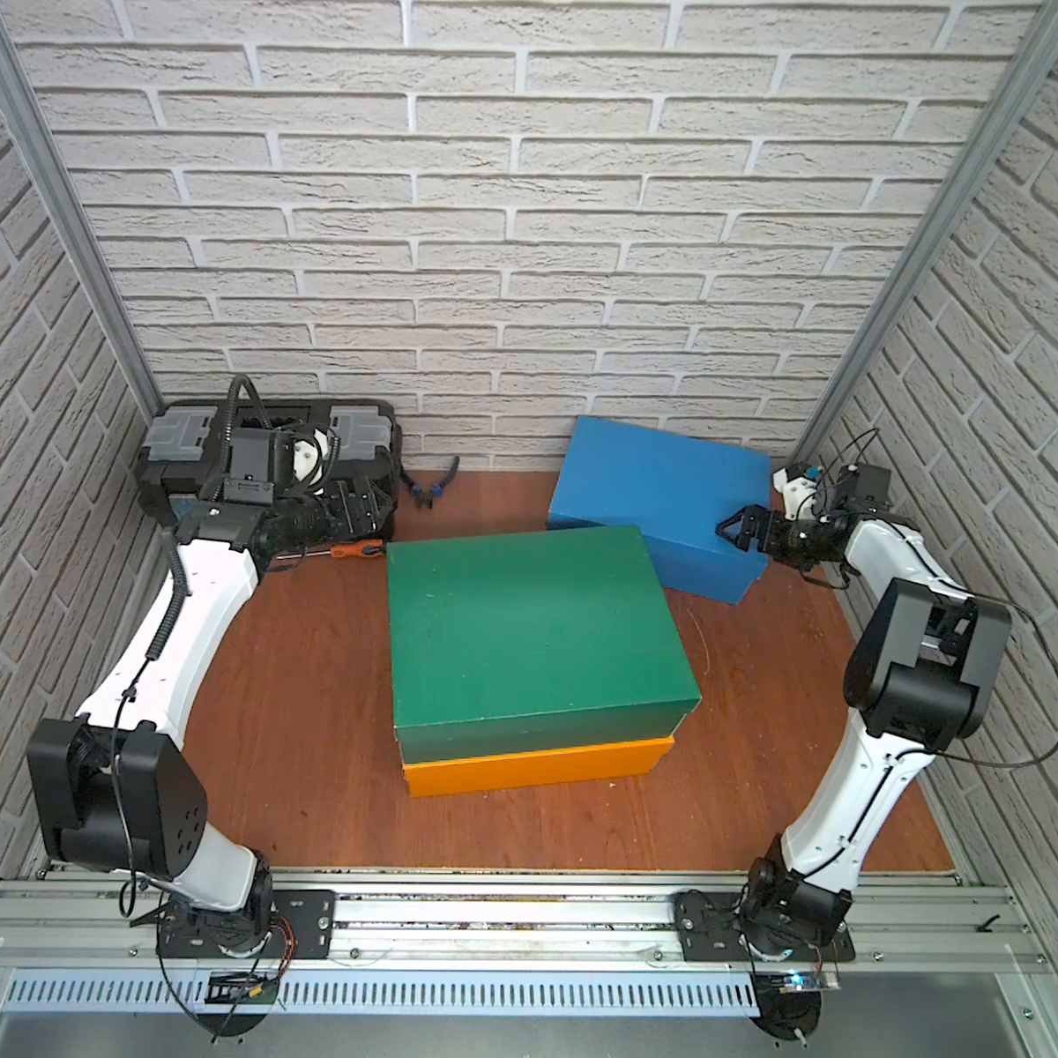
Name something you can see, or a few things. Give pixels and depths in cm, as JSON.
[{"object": "aluminium base rail", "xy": [472, 920], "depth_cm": 77.2}, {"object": "orange shoebox", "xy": [426, 777], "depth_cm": 78.3}]
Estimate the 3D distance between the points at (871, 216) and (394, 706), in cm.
92.6
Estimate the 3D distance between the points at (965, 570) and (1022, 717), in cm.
19.0
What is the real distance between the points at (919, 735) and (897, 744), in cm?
2.2
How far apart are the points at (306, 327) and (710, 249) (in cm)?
62.8
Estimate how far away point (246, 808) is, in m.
0.842
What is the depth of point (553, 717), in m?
0.682
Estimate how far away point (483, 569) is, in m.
0.797
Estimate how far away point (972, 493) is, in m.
0.832
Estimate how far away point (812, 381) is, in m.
1.112
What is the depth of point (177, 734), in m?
0.462
